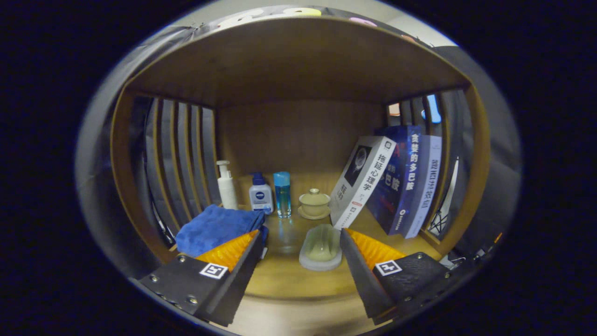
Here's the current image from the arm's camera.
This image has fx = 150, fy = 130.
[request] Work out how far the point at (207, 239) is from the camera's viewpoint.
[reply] 204 millimetres
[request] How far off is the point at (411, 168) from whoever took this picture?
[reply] 233 millimetres
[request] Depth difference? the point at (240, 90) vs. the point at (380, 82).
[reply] 48 millimetres
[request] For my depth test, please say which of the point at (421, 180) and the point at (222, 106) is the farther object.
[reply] the point at (222, 106)
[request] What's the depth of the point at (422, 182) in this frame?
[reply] 221 millimetres
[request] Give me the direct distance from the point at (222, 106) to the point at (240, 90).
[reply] 144 millimetres
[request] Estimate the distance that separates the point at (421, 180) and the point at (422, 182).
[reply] 4 millimetres
